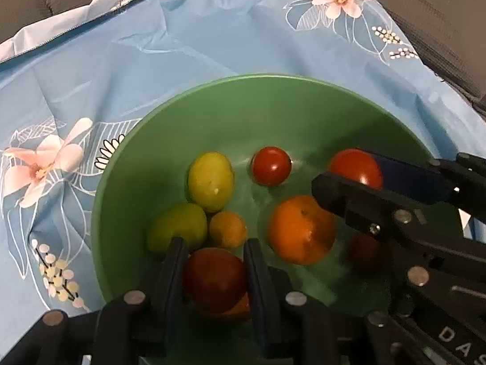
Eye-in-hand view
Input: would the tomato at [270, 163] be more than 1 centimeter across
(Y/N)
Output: Y
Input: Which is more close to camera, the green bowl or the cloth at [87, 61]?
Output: green bowl
